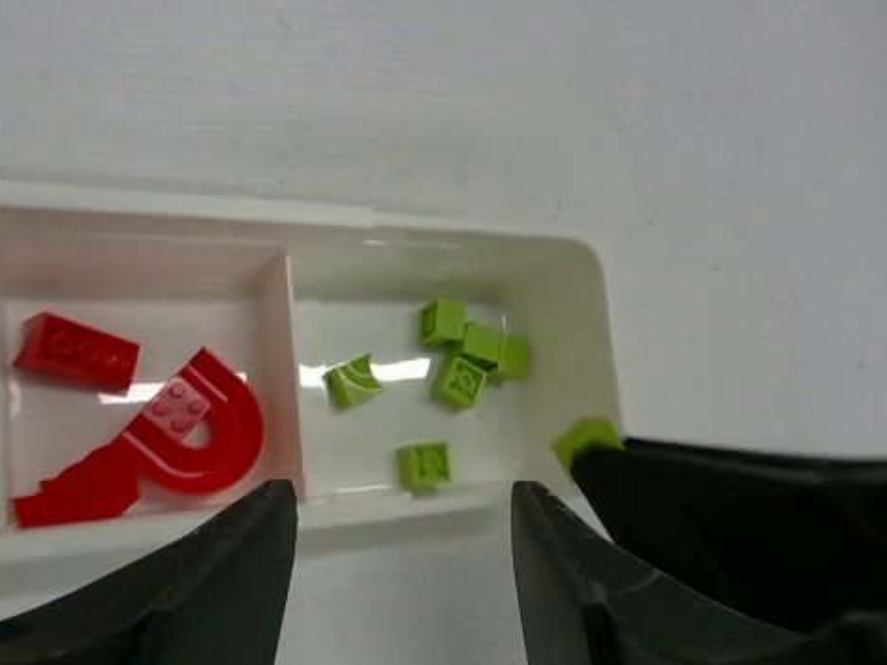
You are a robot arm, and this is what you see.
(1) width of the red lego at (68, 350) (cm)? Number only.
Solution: 1.8
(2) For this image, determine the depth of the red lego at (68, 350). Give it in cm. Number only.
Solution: 22.9
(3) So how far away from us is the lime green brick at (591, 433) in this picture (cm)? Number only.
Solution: 23.1
